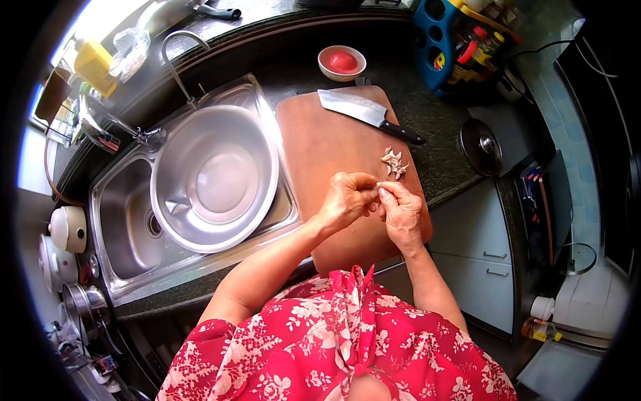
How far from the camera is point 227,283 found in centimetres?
26.1

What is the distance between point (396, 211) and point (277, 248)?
0.182 m

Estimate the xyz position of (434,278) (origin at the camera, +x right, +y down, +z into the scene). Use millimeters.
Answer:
(169, 125, 288)

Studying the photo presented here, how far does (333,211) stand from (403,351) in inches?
7.74

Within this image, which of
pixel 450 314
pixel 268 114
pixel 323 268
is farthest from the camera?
pixel 268 114

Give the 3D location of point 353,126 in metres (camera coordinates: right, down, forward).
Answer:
(0.050, -0.164, 0.424)

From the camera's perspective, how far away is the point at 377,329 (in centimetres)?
18.6

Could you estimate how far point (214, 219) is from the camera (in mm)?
465

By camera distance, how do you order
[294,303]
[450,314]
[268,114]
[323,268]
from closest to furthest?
1. [294,303]
2. [450,314]
3. [323,268]
4. [268,114]

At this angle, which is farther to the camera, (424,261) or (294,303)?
(424,261)

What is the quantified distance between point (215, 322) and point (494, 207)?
851 mm

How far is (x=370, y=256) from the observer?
409 mm

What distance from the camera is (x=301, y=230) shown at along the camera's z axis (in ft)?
0.935

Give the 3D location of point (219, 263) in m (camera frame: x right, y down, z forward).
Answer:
(-0.247, 0.136, 0.393)

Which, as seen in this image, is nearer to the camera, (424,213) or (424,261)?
(424,261)

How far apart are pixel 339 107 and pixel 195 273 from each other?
0.509 meters

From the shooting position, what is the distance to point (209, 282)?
386mm

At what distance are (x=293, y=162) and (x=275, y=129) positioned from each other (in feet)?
0.357

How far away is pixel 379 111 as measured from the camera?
431 mm

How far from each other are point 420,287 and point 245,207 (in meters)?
0.420

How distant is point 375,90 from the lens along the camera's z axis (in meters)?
0.449

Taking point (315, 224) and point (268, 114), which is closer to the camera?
point (315, 224)

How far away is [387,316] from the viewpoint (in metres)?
0.197
